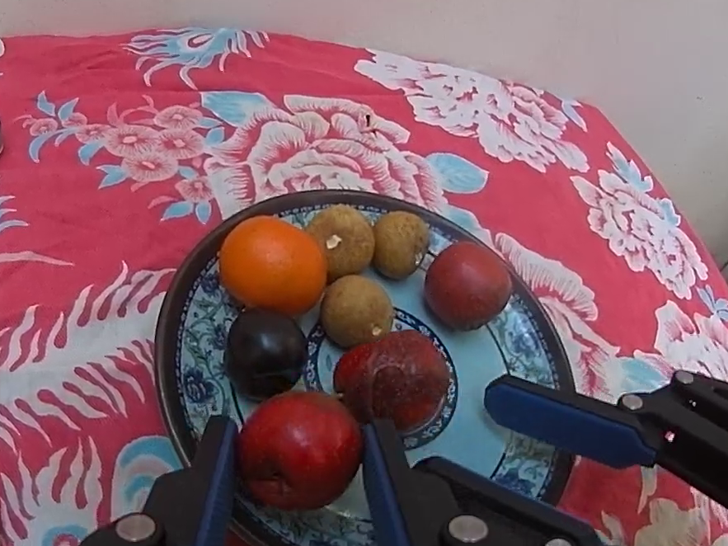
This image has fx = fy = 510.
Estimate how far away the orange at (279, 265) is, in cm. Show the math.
Actual size: about 3.3 cm
Edges: (219, 253), (326, 275)
Size in the image = sqrt((326 - 219)^2 + (275 - 253)^2) = 109 px
Depth = focal length * actual size / size in the image = 510 * 3.3 / 109 = 15.4 cm
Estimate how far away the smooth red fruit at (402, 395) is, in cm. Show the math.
Actual size: about 2.8 cm
Edges: (370, 342), (421, 426)
Size in the image = sqrt((421 - 370)^2 + (426 - 342)^2) = 98 px
Depth = focal length * actual size / size in the image = 510 * 2.8 / 98 = 14.6 cm
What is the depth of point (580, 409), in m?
0.132
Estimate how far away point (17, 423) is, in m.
0.133
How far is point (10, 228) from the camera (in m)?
0.171
